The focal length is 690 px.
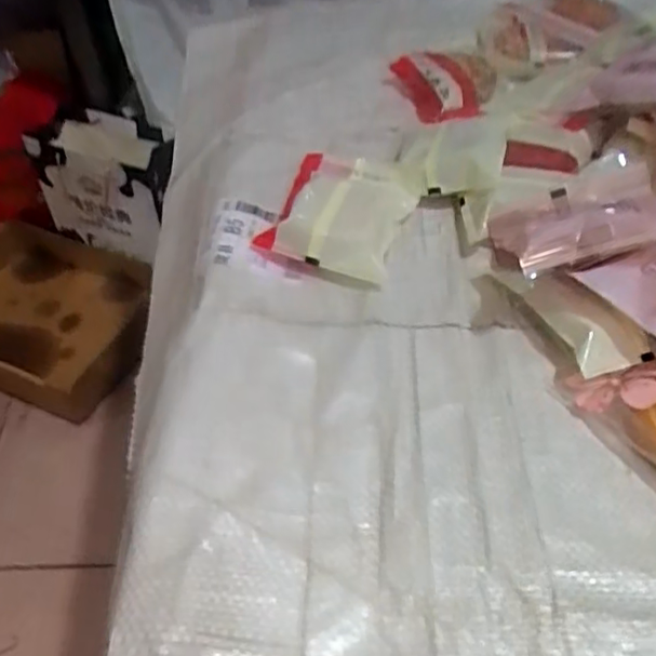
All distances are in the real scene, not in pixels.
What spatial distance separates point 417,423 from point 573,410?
8.9cm

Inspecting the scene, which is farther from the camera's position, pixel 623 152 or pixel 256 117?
pixel 256 117

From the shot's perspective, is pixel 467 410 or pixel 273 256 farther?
pixel 273 256

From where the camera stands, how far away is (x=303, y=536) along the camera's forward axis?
0.35 metres

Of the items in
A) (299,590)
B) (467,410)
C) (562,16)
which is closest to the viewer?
(299,590)

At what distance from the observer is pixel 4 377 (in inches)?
46.74

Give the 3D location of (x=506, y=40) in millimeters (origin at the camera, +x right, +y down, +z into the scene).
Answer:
(176, -283, 677)

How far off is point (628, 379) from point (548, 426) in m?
0.05

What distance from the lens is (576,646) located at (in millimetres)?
305

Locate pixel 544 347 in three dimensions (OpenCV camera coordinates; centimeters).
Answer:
(13.4, 1.2, 42.6)

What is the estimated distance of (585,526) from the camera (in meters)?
0.34

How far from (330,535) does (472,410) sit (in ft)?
0.36

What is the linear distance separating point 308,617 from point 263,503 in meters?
0.06

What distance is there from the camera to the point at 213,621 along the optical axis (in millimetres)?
308

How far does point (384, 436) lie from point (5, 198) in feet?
3.88

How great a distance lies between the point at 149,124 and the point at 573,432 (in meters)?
1.06

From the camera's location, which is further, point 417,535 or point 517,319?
point 517,319

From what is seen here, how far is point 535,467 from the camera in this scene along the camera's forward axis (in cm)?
36.5

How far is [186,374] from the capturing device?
42.2 cm

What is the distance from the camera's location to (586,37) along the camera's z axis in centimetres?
67.0

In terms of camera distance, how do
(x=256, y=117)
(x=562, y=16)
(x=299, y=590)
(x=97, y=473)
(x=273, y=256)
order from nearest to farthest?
1. (x=299, y=590)
2. (x=273, y=256)
3. (x=256, y=117)
4. (x=562, y=16)
5. (x=97, y=473)

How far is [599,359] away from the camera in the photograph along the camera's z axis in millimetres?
394

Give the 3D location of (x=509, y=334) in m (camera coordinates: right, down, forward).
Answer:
(0.116, 0.004, 0.438)
